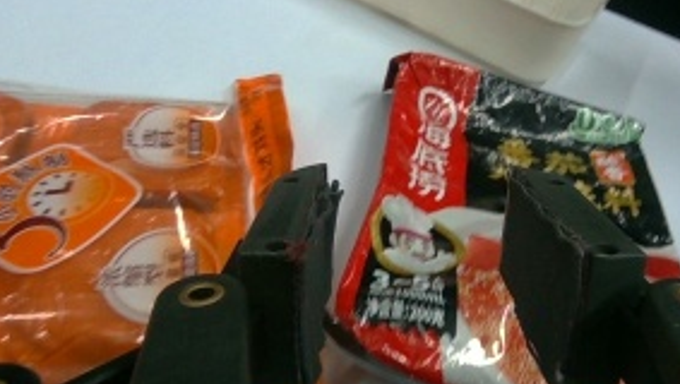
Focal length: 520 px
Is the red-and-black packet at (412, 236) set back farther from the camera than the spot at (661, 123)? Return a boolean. false
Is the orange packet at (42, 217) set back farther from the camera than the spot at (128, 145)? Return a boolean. false
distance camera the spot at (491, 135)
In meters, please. It's about 0.277 m away.
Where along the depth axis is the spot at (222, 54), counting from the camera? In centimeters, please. Close to 30.7 cm.
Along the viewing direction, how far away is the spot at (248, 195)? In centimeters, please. 21.2 cm, roughly.
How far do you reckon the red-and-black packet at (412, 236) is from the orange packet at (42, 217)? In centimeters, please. roughly 13.0 cm
